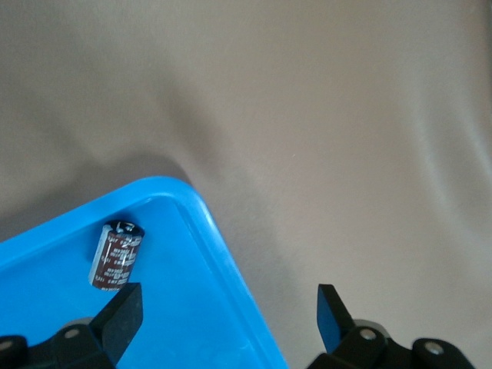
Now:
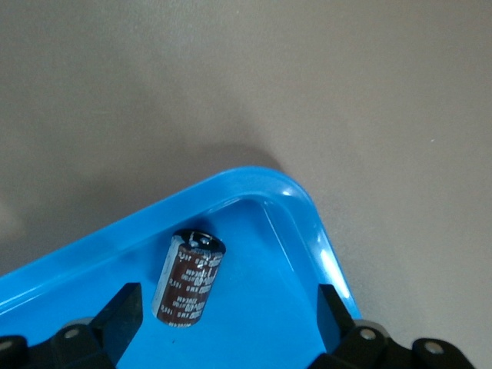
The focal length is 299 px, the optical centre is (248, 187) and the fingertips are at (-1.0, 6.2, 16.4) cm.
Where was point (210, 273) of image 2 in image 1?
[133, 251]
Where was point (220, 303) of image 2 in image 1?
[141, 272]
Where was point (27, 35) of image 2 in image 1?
out of view
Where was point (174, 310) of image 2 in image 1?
[105, 278]
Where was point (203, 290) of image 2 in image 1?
[127, 263]
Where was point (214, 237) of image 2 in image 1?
[135, 225]
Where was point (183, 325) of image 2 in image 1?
[112, 289]
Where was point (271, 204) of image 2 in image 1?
[176, 202]
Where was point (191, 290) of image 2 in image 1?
[118, 263]
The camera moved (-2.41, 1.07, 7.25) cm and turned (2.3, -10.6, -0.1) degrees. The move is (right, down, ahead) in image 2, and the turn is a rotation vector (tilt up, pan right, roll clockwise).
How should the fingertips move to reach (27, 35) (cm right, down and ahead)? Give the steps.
Same point in image 1: out of view, so can't triangulate
Depth by eye ≈ 14.6 cm
Right of the camera = (x − centre x) × depth ÷ focal length = (27 − 248) × 14.6 ÷ 299 = -10.8 cm
Down from the camera = (y − centre y) × depth ÷ focal length = (35 − 187) × 14.6 ÷ 299 = -7.4 cm
Offset = (right, down, depth) − fingertips = (-10.8, -7.4, 14.6) − (-1.0, 6.2, 16.4) = (-9.8, -13.6, -1.8) cm
Between the fingers? no
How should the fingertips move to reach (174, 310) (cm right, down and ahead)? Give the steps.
Same point in image 1: (105, 278)
Lens distortion: small
Without the rotation = (105, 278) rotated by (-2.3, 10.6, 0.1) degrees = (167, 285)
Shift in y = 285 − 310 = -25 px
Pixels from centre = 285 − 187 = 98 px
Depth = (focal length × move down − pixels from centre × move ahead) ÷ shift = (299 × 1.07 − 98 × 7.25) ÷ (-25) = (319.93 − 710.5) ÷ (-25) = -390.57 ÷ (-25) = 15.6 cm
Right of the camera = (x − centre x) × depth ÷ focal length = (174 − 248) × 15.6 ÷ 299 = -3.9 cm
Down from the camera = (y − centre y) × depth ÷ focal length = (310 − 187) × 15.6 ÷ 299 = 6.4 cm
Offset = (right, down, depth) − fingertips = (-3.9, 6.4, 15.6) − (-1.0, 6.2, 16.4) = (-2.9, 0.2, -0.8) cm
Between the fingers? maybe
